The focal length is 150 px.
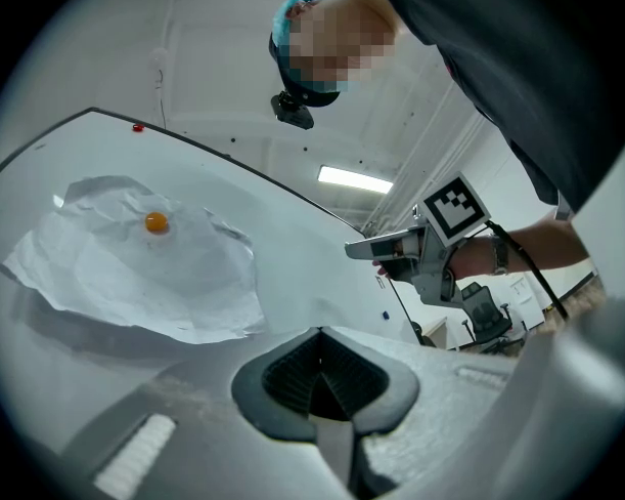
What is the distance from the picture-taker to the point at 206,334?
12.5 centimetres

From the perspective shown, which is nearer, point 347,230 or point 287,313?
point 287,313

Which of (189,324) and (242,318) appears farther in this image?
(242,318)

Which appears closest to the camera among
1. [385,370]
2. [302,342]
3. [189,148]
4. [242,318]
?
[385,370]

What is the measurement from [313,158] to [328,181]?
901mm

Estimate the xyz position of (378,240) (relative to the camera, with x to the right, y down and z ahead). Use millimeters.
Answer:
(92, -13, 204)

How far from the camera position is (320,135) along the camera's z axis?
6.889ft

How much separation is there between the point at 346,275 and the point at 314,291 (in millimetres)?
160

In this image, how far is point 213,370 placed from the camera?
11.9cm

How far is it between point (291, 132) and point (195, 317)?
259.2cm

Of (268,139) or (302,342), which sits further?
(268,139)

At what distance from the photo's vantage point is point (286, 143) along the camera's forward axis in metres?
2.08

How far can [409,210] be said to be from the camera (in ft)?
9.39

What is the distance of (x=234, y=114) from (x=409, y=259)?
8.400ft

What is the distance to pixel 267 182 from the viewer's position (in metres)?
0.44

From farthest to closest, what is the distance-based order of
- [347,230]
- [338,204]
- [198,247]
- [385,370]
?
[338,204]
[347,230]
[198,247]
[385,370]

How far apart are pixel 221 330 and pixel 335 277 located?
0.945ft

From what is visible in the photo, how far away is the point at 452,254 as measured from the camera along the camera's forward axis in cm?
14.9

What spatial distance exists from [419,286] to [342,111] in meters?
2.76

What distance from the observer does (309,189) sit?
2.83 metres

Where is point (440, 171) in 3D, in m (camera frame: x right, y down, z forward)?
(2.286, -1.390, 2.099)

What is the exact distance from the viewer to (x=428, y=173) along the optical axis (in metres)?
2.46

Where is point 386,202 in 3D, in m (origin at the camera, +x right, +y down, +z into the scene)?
(1.564, -1.008, 3.008)
